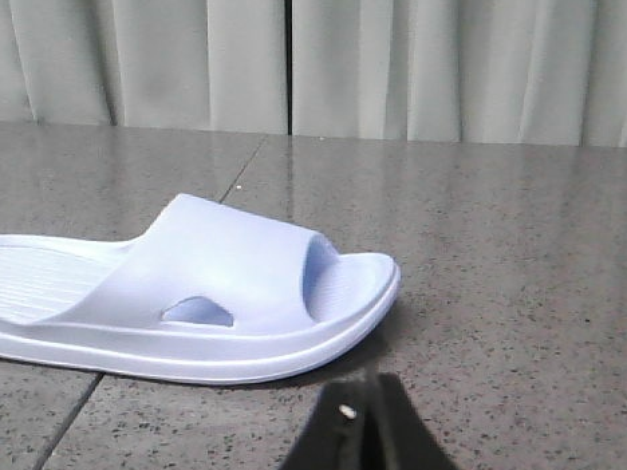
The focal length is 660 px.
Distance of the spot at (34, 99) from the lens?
0.756m from the camera.

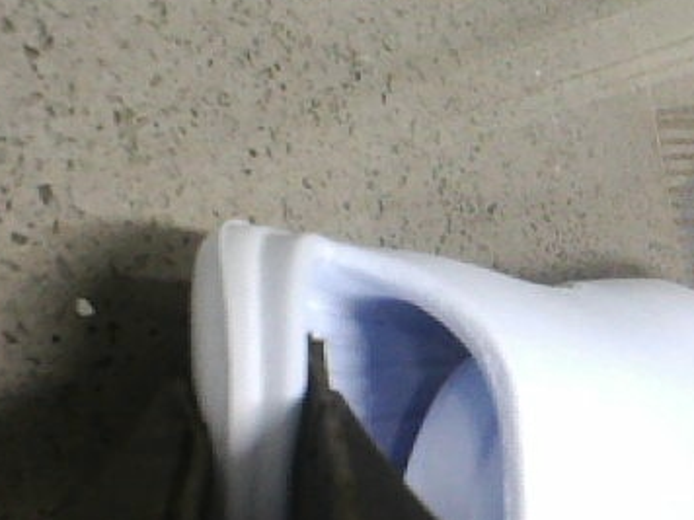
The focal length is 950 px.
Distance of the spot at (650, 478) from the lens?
0.165m from the camera.

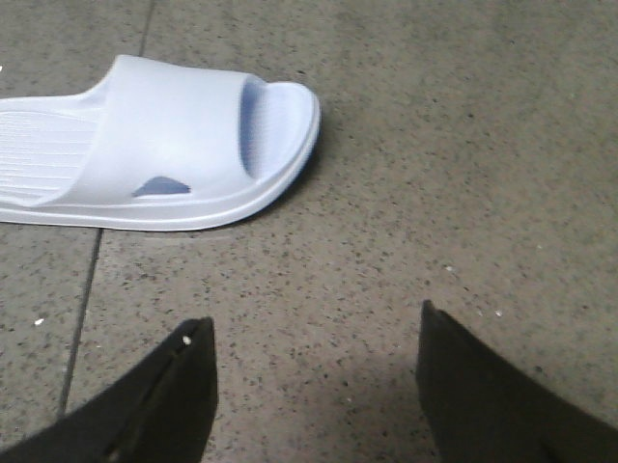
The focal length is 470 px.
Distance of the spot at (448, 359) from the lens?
0.094m from the camera.

